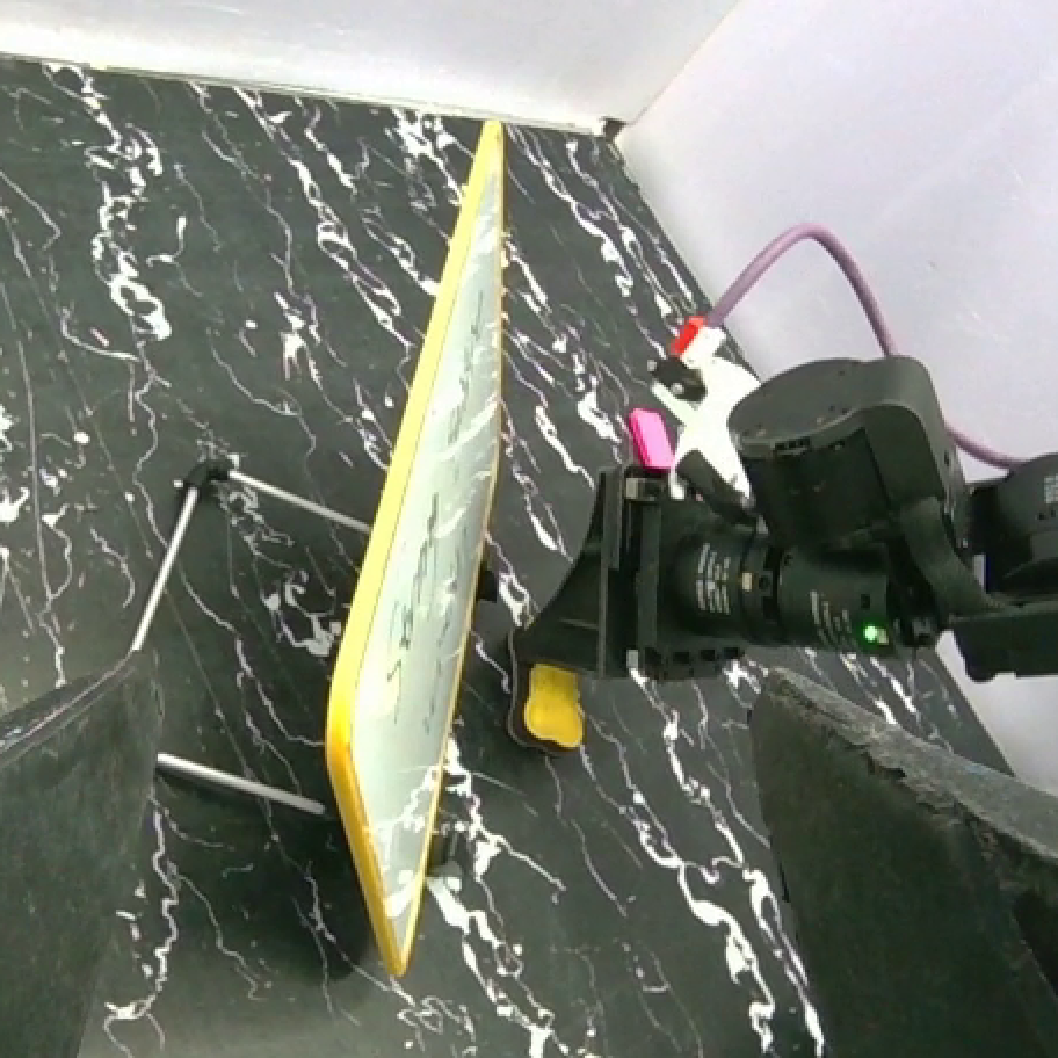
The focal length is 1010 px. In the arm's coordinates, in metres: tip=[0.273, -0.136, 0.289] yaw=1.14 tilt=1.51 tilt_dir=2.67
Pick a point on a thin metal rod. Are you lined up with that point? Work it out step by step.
Thin metal rod: pixel (182, 766)
Where the gripper would land if lowered straight down: (2, 1017)
Offset right in the picture ~ 0.044 m
Offset up in the picture ~ 0.101 m
Picture right, in the arm's axes = (cos(yaw), sin(yaw)) = (cos(1.14), sin(1.14)) = (0.418, 0.909)
Picture up, in the arm's axes = (-sin(yaw), cos(yaw)) = (-0.909, 0.418)
Move = offset right * picture right + offset up * picture up = 0.044 * (0.418, 0.909) + 0.101 * (-0.909, 0.418) = (-0.073, 0.082) m
Target = tip + move = (0.273, -0.136) + (-0.073, 0.082) = (0.200, -0.054) m
Distance to move = sqrt((-0.073)**2 + 0.082**2) = 0.110 m
Lined up (within 0.02 m)? 0.110 >= 0.02, so no
